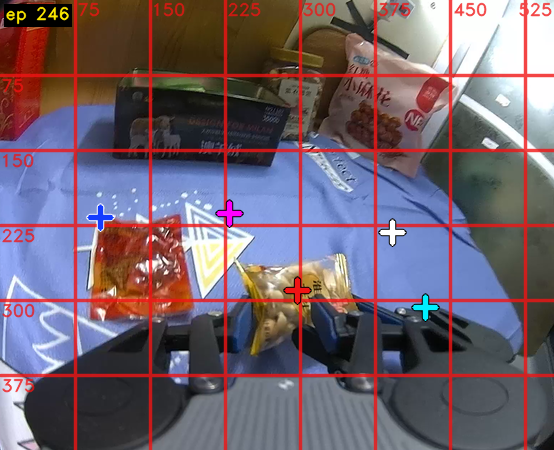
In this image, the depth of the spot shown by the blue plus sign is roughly 18.4 cm.
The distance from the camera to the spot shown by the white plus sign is 31.2 cm.
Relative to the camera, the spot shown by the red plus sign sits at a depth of 15.0 cm.
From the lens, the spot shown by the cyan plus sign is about 16.5 cm away.
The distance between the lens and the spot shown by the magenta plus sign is 24.1 cm.
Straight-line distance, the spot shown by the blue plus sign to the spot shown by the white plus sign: 31.7 cm.
